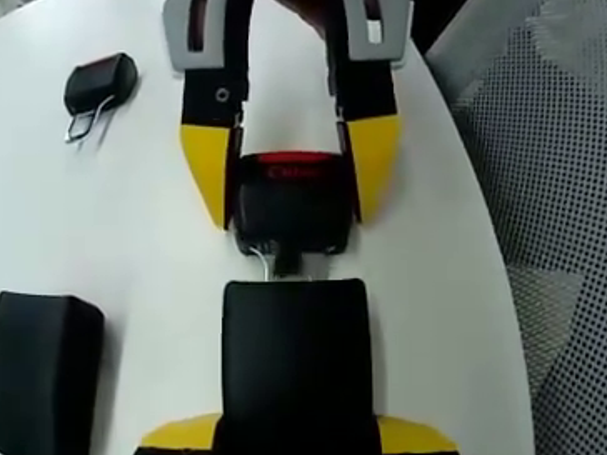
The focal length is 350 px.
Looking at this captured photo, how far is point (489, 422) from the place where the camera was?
118 mm

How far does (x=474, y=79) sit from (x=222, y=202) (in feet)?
0.707

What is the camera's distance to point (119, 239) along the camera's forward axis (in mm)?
163

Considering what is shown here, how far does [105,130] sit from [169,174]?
0.074 metres

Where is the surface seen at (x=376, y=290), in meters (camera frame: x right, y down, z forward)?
(0.032, 0.028, 0.152)

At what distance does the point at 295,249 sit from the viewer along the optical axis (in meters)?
0.148

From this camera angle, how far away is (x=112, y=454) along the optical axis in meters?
0.107

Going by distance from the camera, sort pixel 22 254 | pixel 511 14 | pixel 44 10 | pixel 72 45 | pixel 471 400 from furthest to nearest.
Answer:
pixel 44 10
pixel 72 45
pixel 511 14
pixel 22 254
pixel 471 400

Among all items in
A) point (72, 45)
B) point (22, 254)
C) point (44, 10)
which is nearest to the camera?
point (22, 254)

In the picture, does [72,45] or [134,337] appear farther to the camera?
[72,45]

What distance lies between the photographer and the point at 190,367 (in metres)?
0.131

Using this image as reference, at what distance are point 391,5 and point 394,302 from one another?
0.407ft

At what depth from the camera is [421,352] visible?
5.36 inches

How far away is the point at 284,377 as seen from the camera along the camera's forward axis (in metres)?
0.099

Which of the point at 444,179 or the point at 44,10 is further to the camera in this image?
the point at 44,10

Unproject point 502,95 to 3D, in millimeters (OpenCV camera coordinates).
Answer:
(143, -97, 214)

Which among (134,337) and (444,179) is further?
(444,179)

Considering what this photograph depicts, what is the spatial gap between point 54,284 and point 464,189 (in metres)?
0.228

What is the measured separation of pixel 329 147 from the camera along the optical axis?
199 millimetres

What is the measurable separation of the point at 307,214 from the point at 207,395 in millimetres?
85

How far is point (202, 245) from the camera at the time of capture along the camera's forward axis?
0.531 feet

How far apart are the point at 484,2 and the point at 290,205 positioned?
227mm

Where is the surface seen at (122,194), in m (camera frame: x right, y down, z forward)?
(-0.100, -0.020, 0.179)
